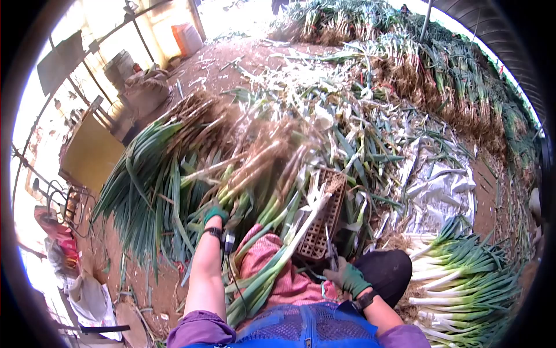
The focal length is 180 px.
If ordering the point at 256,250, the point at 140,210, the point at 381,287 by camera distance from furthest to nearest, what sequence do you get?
the point at 140,210, the point at 256,250, the point at 381,287

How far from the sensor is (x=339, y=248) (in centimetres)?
80.5

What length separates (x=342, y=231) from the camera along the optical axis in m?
0.81

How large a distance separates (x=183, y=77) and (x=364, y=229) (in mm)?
2370

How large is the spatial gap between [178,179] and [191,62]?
2094 mm

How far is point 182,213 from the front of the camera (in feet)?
2.37

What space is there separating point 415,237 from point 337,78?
1322mm

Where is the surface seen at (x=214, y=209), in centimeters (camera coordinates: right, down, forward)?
(-22.7, 10.4, 56.6)

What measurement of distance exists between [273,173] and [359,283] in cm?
54.9

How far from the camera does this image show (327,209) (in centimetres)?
69.3

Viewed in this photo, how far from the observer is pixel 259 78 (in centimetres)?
141.1

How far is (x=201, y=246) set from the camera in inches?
15.91

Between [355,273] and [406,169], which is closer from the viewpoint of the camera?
[355,273]

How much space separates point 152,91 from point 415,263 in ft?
8.01

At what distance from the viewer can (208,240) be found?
16.67 inches

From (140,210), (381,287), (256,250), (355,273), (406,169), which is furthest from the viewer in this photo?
(406,169)

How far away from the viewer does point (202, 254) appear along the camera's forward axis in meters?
0.37

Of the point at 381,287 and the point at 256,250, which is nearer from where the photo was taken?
the point at 381,287

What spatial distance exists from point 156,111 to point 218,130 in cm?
122.6

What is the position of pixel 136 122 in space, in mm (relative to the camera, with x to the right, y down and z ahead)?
(-1602, -617, 1409)

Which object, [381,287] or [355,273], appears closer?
[381,287]

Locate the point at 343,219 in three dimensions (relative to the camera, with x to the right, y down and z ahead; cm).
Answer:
(32.2, 20.9, 86.7)

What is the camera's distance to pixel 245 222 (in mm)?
655
